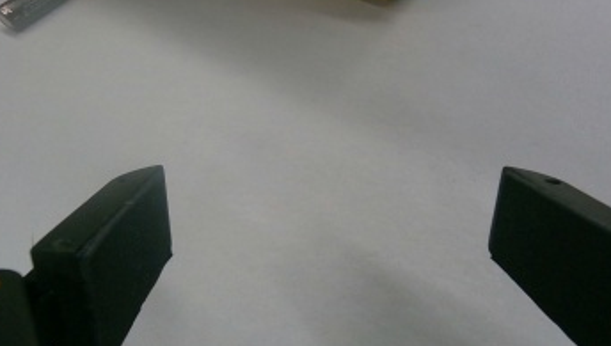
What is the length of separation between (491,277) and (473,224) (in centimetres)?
2.0

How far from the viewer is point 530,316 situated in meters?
0.125

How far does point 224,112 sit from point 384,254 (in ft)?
0.301

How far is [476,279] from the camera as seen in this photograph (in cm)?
13.1

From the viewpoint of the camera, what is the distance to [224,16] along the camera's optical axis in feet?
0.687

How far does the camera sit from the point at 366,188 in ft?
0.492

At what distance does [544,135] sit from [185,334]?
0.521ft

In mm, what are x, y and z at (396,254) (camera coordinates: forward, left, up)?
(136, -32, -28)

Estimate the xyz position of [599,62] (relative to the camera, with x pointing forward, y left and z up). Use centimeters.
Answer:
(18.7, -14.0, 5.2)

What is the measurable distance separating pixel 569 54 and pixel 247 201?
0.560ft

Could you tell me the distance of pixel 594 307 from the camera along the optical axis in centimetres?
6.9

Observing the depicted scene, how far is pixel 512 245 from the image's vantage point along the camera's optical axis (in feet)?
0.291

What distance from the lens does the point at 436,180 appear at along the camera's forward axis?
0.499 feet

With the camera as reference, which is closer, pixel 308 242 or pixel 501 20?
pixel 308 242

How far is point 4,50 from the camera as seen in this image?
0.646 ft

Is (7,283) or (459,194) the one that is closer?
(7,283)

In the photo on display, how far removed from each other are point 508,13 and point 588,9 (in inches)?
1.68

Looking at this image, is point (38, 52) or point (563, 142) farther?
point (38, 52)

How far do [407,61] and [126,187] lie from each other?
150 mm

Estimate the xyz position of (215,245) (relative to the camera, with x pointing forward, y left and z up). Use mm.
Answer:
(138, 32, -26)

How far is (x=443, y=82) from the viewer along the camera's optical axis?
180 millimetres

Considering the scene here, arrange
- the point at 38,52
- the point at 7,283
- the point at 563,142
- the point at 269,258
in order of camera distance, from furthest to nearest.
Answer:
the point at 38,52 → the point at 563,142 → the point at 269,258 → the point at 7,283

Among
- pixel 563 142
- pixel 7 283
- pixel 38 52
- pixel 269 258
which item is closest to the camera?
pixel 7 283
